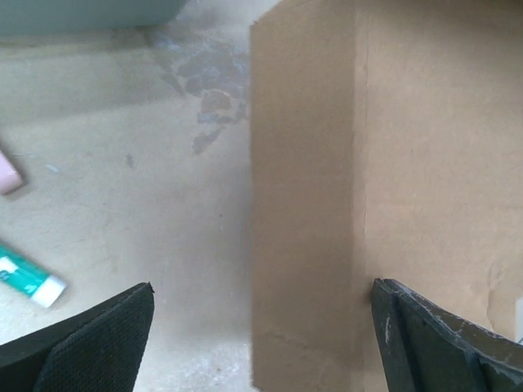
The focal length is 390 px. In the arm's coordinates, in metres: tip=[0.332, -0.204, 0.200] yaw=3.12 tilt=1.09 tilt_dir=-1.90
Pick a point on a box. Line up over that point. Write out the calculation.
Box: pixel (394, 90)
Where the gripper would land: (157, 285)
Error right in the picture ≈ 0.038 m
Error up in the picture ≈ 0.075 m
Picture right, in the arm's axes = (cos(yaw), sin(yaw)) = (cos(3.12), sin(3.12)) = (-1.000, 0.022)
Picture up, in the arm's axes = (-sin(yaw), cos(yaw)) = (-0.022, -1.000)
Move = error right · picture right + error up · picture up = 0.038 · (-1.000, 0.022) + 0.075 · (-0.022, -1.000) = (-0.040, -0.074) m
New position = tip + move = (0.332, -0.204) + (-0.040, -0.074) = (0.292, -0.278) m
Length of the move = √((-0.040)² + (-0.074)²) = 0.084 m
Lined up to begin with (within 0.02 m)? 0.084 ≥ 0.02, so no
